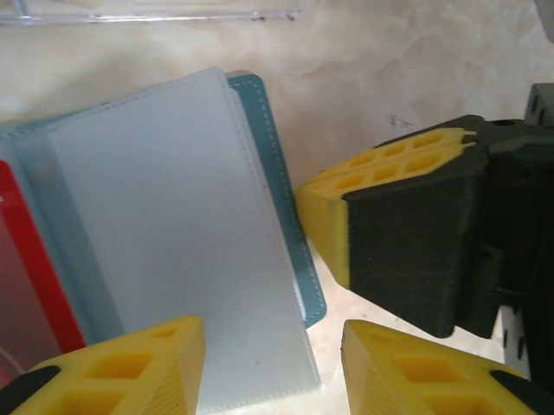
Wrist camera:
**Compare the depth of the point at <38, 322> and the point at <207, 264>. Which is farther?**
The point at <207, 264>.

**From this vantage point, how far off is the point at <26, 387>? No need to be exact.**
57 mm.

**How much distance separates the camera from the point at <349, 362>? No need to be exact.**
88 mm.

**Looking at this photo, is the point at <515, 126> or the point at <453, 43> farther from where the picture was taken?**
The point at <453, 43>.

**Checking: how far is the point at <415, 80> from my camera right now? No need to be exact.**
174 mm.

